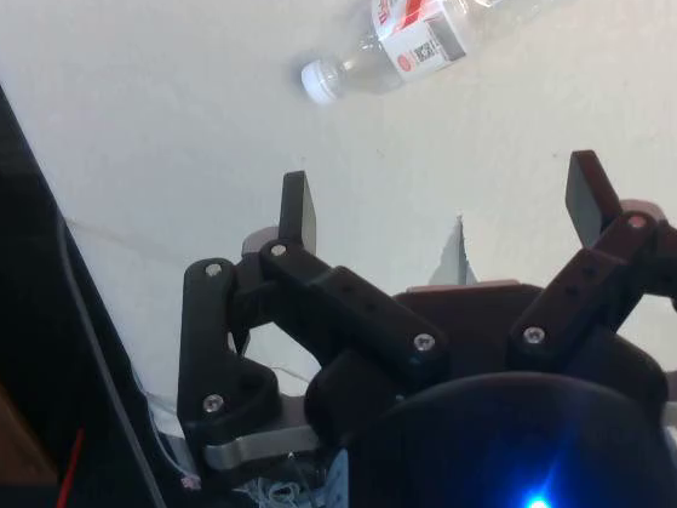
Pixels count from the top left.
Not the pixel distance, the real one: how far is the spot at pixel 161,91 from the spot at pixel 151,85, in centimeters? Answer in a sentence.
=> That's roughly 0.9 centimeters.
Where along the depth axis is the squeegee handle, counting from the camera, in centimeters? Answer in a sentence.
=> I can't see the squeegee handle here.
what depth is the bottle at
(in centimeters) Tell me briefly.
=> Roughly 50.4 centimeters from the viewpoint.
